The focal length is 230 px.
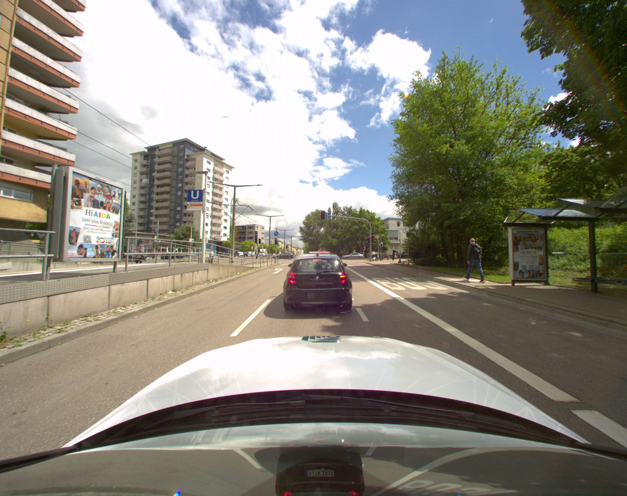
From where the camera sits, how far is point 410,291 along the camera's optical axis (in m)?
8.29

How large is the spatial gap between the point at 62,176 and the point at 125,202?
143 centimetres

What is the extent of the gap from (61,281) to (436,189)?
18.8m

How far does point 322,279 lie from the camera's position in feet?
17.8

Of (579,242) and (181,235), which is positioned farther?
(181,235)

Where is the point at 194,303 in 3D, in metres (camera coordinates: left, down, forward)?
(3.62, 1.63, 6.87)

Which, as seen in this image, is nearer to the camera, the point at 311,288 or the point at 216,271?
the point at 311,288

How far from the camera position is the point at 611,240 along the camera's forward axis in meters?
11.7

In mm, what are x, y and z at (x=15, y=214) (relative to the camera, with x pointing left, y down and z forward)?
(26623, -2791, 20628)

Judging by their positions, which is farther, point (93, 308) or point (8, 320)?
point (93, 308)

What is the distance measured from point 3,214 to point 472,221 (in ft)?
122

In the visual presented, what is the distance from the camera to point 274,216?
175ft

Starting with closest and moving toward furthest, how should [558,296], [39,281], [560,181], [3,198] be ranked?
[39,281] < [558,296] < [3,198] < [560,181]

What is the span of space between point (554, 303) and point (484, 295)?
1.94m

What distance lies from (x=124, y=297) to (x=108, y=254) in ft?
3.65

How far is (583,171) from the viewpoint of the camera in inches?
825

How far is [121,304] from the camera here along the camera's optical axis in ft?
18.8

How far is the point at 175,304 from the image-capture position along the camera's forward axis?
21.6ft

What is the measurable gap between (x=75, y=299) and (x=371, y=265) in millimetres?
20284

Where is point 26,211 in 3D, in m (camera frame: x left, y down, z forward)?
(26.57, -3.14, 21.43)

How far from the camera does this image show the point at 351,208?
234 ft

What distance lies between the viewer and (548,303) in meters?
5.76

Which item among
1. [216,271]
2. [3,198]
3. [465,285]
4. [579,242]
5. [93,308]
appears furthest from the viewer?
[3,198]
